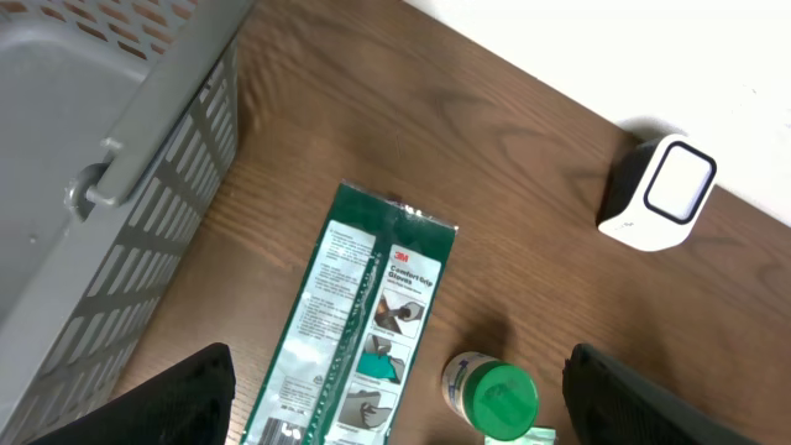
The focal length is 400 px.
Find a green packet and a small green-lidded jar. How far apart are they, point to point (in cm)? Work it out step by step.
Green packet: pixel (330, 393), depth ≈ 38.7 cm
Small green-lidded jar: pixel (490, 391), depth ≈ 35.8 cm
Gap across the image ≈ 14.8 cm
Depth gap = 38.7 − 35.8 = 2.9 cm
Distance = √(gap across the image² + depth gap²) = √(14.8² + 2.9²) = 15.1 cm
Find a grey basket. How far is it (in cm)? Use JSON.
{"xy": [141, 53], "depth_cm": 37.0}
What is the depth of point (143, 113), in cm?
14.0
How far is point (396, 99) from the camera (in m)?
0.47
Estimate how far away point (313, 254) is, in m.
0.41
